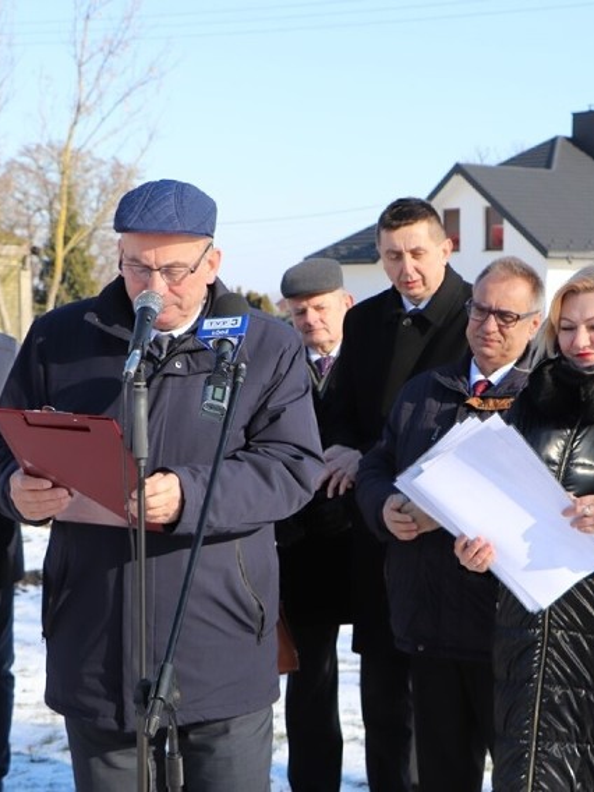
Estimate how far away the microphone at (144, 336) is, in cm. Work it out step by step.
Edge pixels: (146, 291), (132, 379)
Actual span across the line of sight: about 20.5 cm
Span in the image = sqrt((146 - 132)^2 + (379 - 291)^2) = 89 px
Focal length: about 1230 px
Distance from the camera = focal length * actual span / span in the image = 1230 * 20.5 / 89 = 283.3 cm
